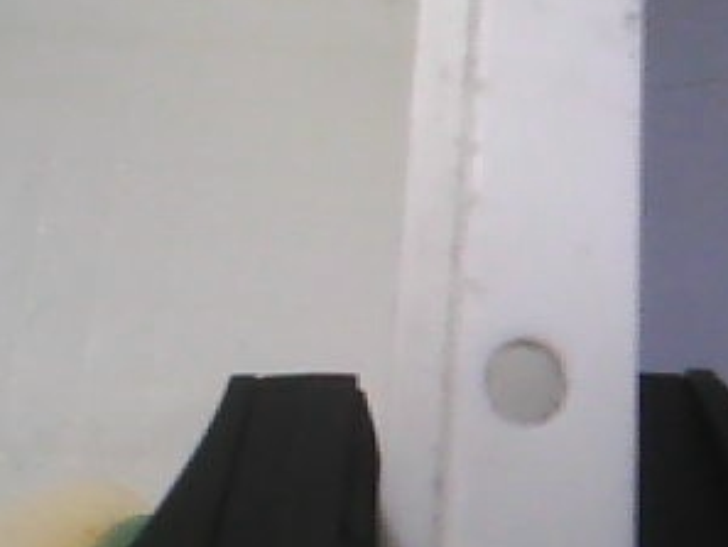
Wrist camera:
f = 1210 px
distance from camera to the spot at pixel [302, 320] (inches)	12.5
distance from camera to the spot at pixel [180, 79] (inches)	13.2
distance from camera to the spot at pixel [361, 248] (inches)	12.6
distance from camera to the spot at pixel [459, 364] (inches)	3.6
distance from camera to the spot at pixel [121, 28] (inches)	13.4
